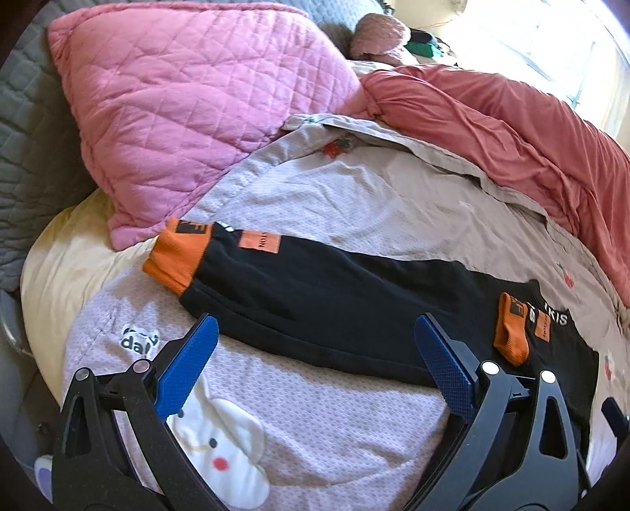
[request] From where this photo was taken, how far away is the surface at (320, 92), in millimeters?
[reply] I'd say 439 millimeters.
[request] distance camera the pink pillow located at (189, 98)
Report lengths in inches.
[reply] Somewhere near 9.6 inches.
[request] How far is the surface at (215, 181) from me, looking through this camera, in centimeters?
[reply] Its depth is about 31.2 centimeters.
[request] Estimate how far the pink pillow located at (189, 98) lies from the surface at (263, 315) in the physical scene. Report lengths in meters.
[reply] It's about 0.290 meters.
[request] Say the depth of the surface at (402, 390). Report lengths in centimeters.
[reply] Looks like 17.7 centimeters.
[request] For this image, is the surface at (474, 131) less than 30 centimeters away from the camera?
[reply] Nope.
